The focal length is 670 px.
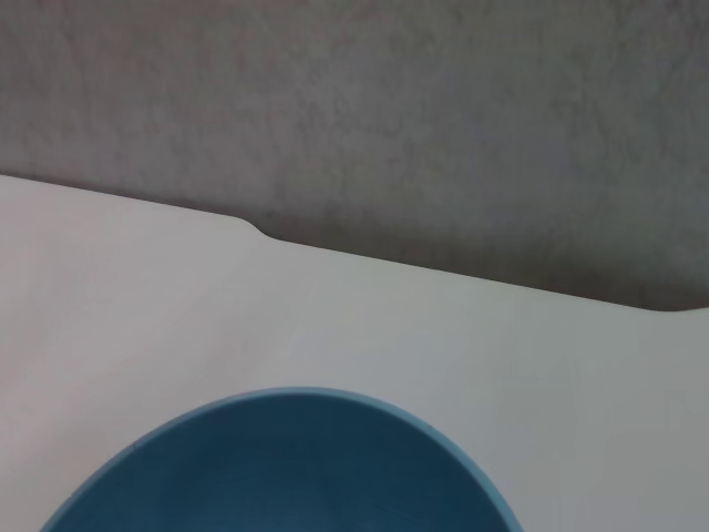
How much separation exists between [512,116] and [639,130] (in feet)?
0.275

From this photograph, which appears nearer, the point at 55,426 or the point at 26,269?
the point at 55,426

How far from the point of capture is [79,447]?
388mm

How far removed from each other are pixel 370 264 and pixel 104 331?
0.206 meters

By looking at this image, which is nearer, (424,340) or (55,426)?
(55,426)

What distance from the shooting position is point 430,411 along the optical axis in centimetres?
40.1

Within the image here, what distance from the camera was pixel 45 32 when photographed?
62.1 centimetres

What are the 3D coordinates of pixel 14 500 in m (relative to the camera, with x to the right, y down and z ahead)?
(-0.184, 0.123, 0.358)

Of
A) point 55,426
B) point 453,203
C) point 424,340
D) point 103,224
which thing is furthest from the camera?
point 103,224

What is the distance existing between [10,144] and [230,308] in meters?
0.392

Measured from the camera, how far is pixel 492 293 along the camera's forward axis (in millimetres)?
500

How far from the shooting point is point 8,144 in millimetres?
724

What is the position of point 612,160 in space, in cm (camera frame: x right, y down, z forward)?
(17.1, -7.4, 46.2)

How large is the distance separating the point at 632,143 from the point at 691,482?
219 millimetres

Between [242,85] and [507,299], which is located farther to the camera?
[242,85]

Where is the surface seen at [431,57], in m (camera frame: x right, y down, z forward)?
(0.049, -0.150, 0.479)

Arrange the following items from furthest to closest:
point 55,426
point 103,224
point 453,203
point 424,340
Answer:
point 103,224 → point 453,203 → point 424,340 → point 55,426

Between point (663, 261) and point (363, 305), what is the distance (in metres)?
0.217

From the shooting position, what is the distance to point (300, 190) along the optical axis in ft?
1.933

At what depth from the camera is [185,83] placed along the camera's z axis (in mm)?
586

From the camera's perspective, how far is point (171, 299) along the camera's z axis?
51.2 cm

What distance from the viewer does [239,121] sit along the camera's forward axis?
0.581 metres

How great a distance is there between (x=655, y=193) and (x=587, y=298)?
3.41 inches
